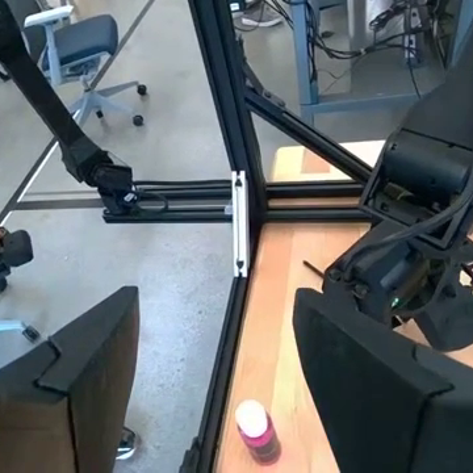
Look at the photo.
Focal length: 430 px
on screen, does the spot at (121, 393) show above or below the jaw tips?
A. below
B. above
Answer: A.
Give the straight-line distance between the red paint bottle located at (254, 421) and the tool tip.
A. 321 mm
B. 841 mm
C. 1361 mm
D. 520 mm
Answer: A.
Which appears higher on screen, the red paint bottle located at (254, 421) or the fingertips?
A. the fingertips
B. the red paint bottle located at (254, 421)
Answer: A.
